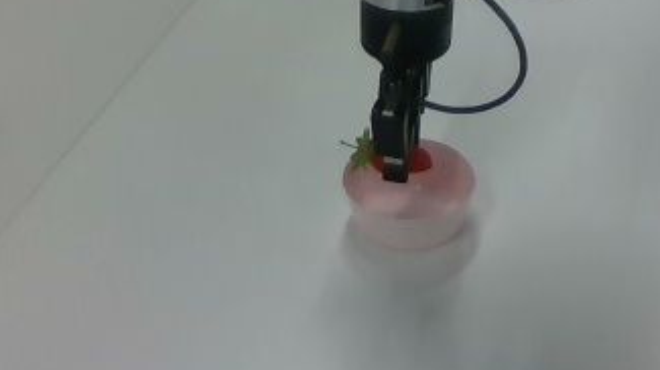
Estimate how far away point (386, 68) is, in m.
0.978
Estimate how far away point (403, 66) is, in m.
0.973
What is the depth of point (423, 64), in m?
0.974
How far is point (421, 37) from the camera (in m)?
0.957
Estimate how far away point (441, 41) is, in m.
0.971
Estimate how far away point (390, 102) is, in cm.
98.0
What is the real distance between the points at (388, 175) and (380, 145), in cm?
4.5
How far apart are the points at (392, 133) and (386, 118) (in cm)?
1.6
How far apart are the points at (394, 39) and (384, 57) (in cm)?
2.1
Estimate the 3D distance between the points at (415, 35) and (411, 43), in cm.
0.8
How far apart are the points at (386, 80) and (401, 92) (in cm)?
1.5
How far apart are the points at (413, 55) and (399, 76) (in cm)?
2.2
